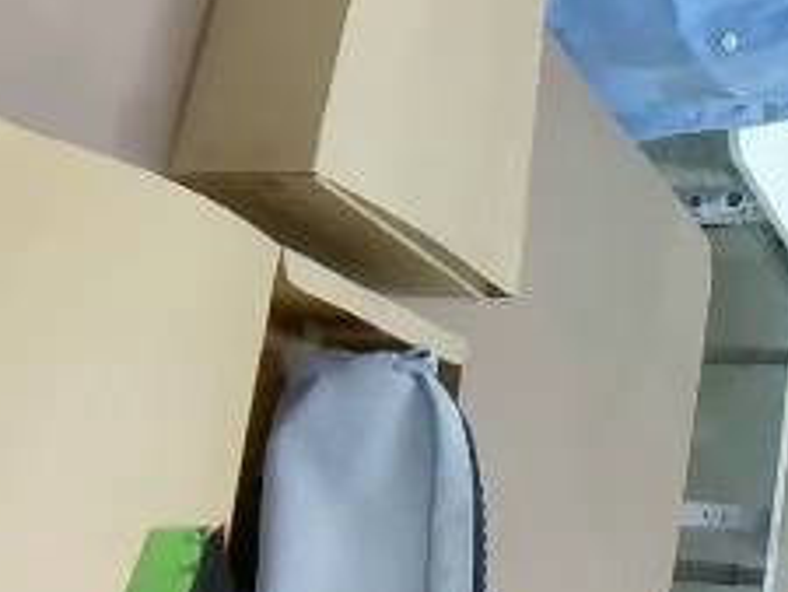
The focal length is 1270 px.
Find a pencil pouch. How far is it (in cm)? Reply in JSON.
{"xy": [362, 565], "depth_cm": 58.0}
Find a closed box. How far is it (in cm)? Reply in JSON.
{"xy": [376, 26], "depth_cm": 58.6}
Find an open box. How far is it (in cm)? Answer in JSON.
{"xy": [12, 446], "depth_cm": 39.3}
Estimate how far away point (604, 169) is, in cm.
107.8
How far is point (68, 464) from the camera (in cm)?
41.5
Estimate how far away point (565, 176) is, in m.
1.01
